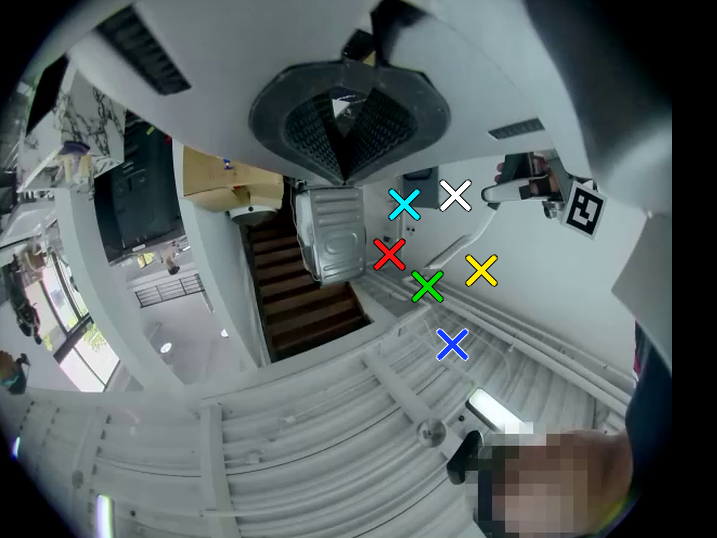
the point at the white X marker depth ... 1.74 m
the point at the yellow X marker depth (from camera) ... 1.71 m
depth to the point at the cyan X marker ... 2.32 m
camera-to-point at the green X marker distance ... 2.20 m
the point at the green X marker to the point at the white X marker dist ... 1.31 m
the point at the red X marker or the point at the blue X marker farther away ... the point at the red X marker
